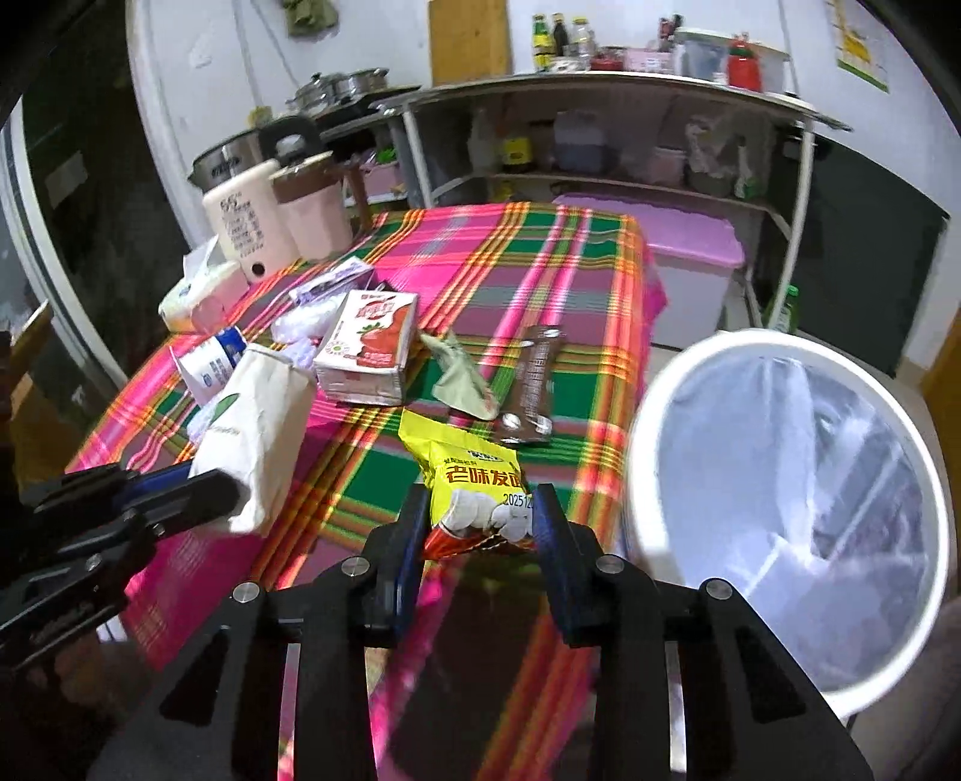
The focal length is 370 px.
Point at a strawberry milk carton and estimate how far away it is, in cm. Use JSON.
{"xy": [366, 342], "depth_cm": 20.8}
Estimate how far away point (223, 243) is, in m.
0.39
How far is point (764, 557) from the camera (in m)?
0.20
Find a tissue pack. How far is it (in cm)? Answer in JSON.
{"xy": [193, 294], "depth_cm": 33.8}
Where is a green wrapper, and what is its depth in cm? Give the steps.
Pixel: (462, 379)
Endpoints: (432, 390), (477, 364)
Apparent span = √((477 - 432)² + (390 - 364)²) = 52 px
True span ≈ 2.9 cm
Distance from the camera = focal length × true span / apparent span = 370 × 2.9 / 52 = 20.6 cm
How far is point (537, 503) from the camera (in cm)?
10.8
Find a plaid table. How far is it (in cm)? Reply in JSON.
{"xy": [540, 271], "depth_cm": 30.0}
